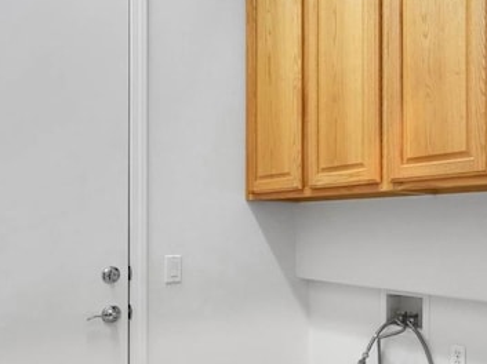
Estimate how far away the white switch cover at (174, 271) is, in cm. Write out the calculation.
Edge pixels: (173, 254), (173, 284)
Actual span ~ 11.8 cm
Span in the image = 284 - 254 = 30 px
Focal length ~ 450 px
Distance from the camera = focal length * actual span / span in the image = 450 * 11.8 / 30 = 177.0 cm
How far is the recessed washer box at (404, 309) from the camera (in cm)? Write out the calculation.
Edge pixels: (385, 311), (424, 311)
Actual span ~ 16.6 cm
Span in the image = 424 - 385 = 39 px
Distance from the camera = focal length * actual span / span in the image = 450 * 16.6 / 39 = 191.5 cm
